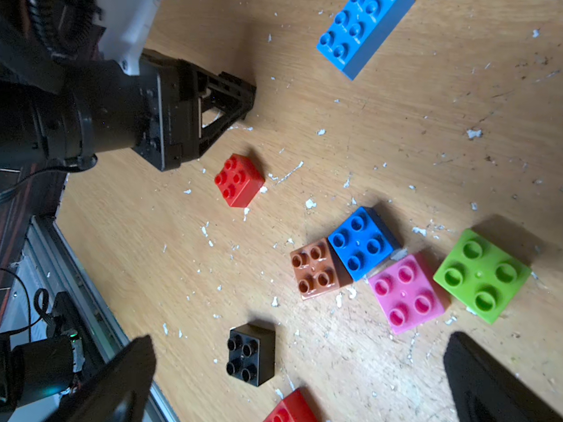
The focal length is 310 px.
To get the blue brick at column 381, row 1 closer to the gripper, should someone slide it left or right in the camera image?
left
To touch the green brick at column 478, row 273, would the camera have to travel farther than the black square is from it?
no
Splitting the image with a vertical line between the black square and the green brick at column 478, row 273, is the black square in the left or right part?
left
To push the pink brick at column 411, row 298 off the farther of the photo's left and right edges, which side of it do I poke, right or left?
right
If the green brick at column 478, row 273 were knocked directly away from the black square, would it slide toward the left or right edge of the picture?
right
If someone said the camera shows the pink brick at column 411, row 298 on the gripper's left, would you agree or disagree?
disagree
